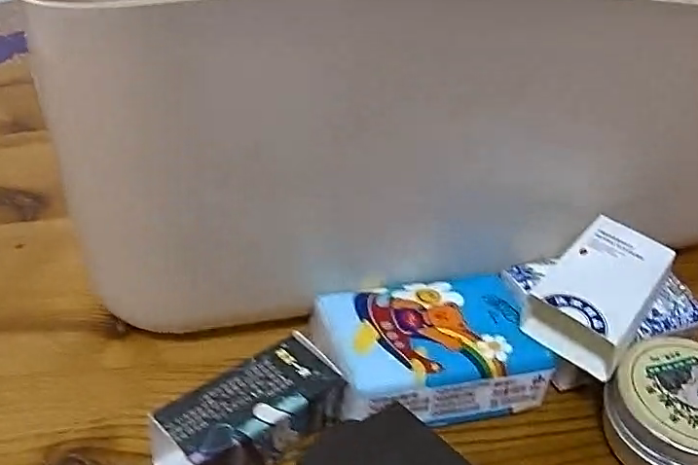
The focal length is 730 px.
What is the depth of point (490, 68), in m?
0.19
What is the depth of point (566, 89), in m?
0.20
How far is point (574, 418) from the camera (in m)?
0.22
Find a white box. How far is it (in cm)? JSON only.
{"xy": [608, 289], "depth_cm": 21.2}
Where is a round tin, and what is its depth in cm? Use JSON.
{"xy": [686, 415], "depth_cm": 19.6}
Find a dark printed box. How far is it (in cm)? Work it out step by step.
Pixel: (248, 420)
Opposite edges: (219, 374), (276, 463)
Apparent size = sqrt((276 - 219)^2 + (463 - 374)^2) = 106 px
Actual size ≈ 2.9 cm
Distance from the camera = focal length * actual size / apparent size = 730 * 2.9 / 106 = 20.0 cm
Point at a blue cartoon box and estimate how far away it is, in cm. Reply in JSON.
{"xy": [433, 347], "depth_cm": 21.0}
